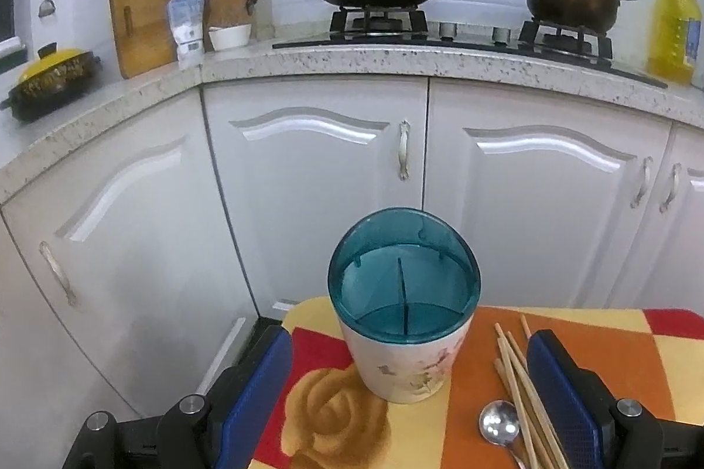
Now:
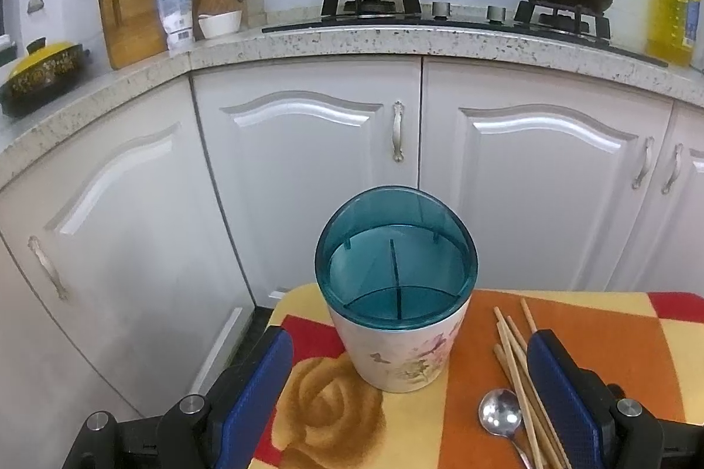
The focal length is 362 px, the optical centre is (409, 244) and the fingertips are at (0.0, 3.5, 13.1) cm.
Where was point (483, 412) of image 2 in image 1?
[483, 422]
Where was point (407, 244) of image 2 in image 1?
[413, 263]
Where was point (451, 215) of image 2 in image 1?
[456, 236]
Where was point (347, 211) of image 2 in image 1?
[358, 231]
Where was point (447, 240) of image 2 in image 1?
[451, 260]
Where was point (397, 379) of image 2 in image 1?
[402, 390]
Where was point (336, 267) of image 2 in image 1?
[347, 283]
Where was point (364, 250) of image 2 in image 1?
[373, 267]
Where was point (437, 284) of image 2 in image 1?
[442, 301]
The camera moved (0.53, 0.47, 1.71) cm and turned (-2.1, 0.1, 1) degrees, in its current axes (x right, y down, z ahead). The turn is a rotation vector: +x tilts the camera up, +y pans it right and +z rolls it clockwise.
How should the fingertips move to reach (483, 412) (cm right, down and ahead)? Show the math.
Match in image 1: (483, 422)
Lens distortion: too large to triangulate
Depth ≈ 27.6 cm
Right of the camera ≈ 6.2 cm
Down from the camera ≈ 14.1 cm
Offset = (right, down, depth) - fingertips = (6.2, 14.1, 27.6) - (0.0, 3.5, 13.1) = (6.2, 10.6, 14.5) cm
Between the fingers? no
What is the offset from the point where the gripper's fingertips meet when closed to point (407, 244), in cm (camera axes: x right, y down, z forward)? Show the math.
Match in image 1: (413, 263)
Lens distortion: small
Corrected for the turn = (413, 263) rotated by (2.1, -0.1, -1) degrees = (413, 250)
Shift in x = 413 - 407 = 6 px, too small to triangulate
Depth ≈ 31.4 cm
Right of the camera = (x - centre x) × depth / focal length = (407 - 409) × 31.4 / 362 = -0.2 cm
Down from the camera = (y - centre y) × depth / focal length = (244 - 244) × 31.4 / 362 = 0.0 cm
Offset = (right, down, depth) - fingertips = (-0.2, 0.0, 31.4) - (0.0, 3.5, 13.1) = (-0.2, -3.5, 18.3) cm
Between the fingers? no
